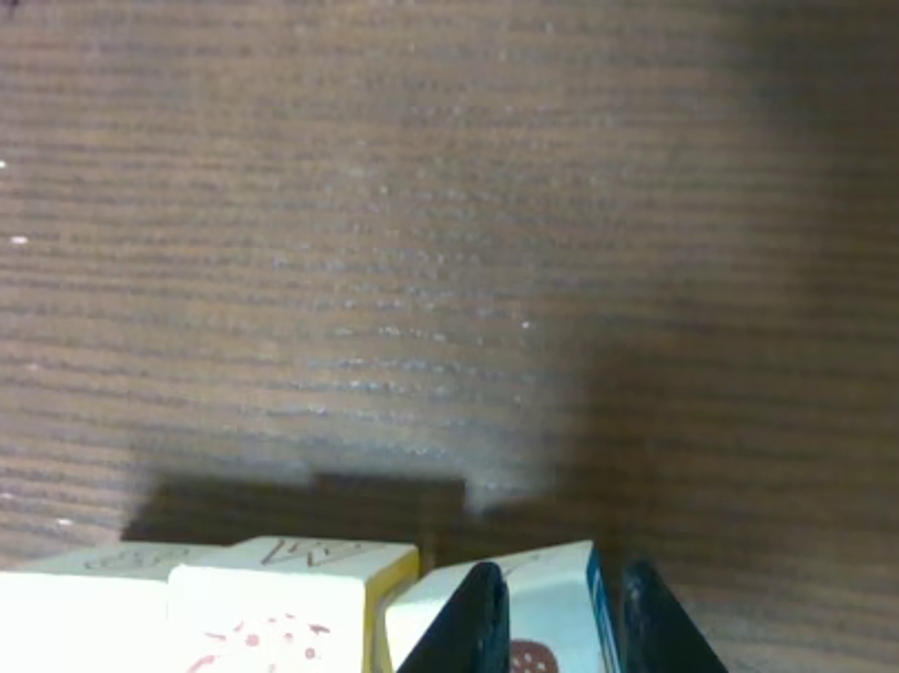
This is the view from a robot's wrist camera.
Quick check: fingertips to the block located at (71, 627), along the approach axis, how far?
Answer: 0.4 inches
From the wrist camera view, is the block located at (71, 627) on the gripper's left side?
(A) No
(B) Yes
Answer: B
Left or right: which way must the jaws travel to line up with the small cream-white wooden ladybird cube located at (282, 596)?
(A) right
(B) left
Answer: B
